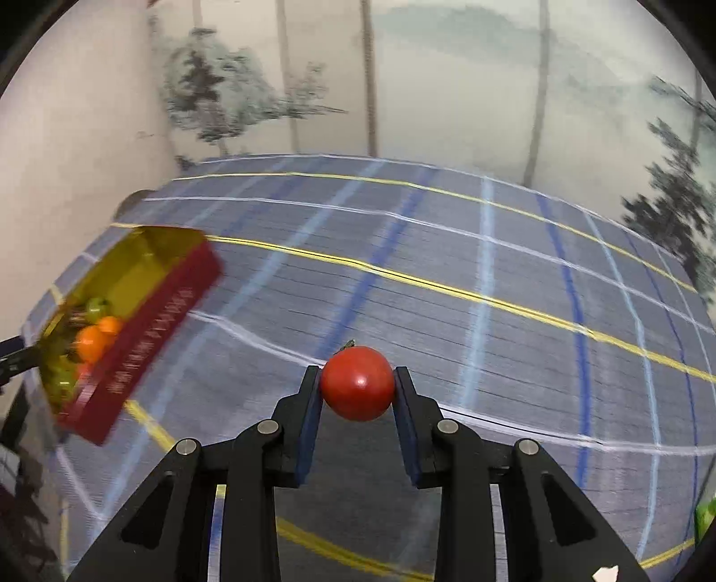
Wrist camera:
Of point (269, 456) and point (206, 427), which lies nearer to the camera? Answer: point (269, 456)
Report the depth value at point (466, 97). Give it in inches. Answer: roughly 21.8 inches
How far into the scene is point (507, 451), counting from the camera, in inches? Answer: roughly 2.6 inches
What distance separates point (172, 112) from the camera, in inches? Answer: roughly 42.4 inches
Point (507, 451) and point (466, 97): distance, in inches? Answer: roughly 32.5 inches
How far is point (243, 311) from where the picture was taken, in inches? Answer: roughly 9.0 inches
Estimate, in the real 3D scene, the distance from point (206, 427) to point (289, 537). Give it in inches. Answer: roughly 3.6 inches
